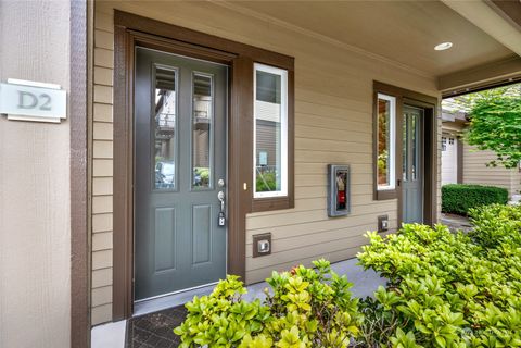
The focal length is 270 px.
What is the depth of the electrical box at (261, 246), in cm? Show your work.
Edges: (262, 233), (262, 256)
Actual size ≈ 23.3 cm
Size in the image = 256 - 233 = 23 px
Distance = focal length · actual size / size in the image = 270 · 23.3 / 23 = 273.5 cm
